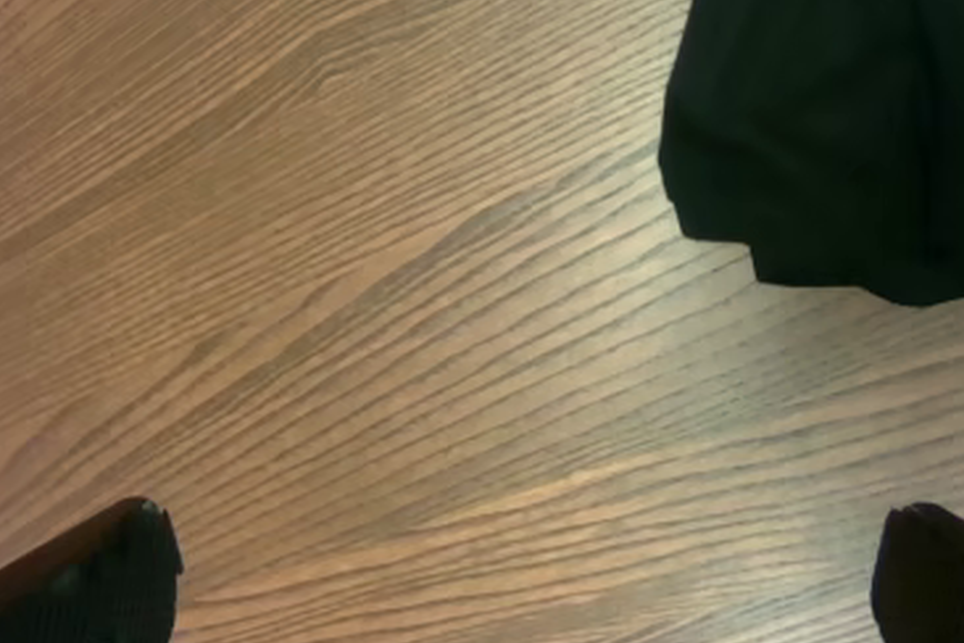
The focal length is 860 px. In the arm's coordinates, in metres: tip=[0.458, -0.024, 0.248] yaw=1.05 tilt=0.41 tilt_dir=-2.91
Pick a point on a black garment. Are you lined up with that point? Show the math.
Black garment: at (862, 135)
Where the gripper would land: (709, 244)
Offset right in the image ≈ 0.052 m
Offset up in the image ≈ 0.042 m
Image right, in the arm's axes = (cos(yaw), sin(yaw)) = (cos(1.05), sin(1.05)) = (0.498, 0.867)
Image up, in the arm's axes = (-sin(yaw), cos(yaw)) = (-0.867, 0.498)
Move = offset right × image right + offset up × image up = 0.052 × (0.498, 0.867) + 0.042 × (-0.867, 0.498) = (-0.011, 0.066) m
New position = tip + move = (0.458, -0.024) + (-0.011, 0.066) = (0.447, 0.042) m
Distance to move = √((-0.011)² + 0.066²) = 0.067 m
Lined up (within 0.02 m)? 0.067 ≥ 0.02, so no
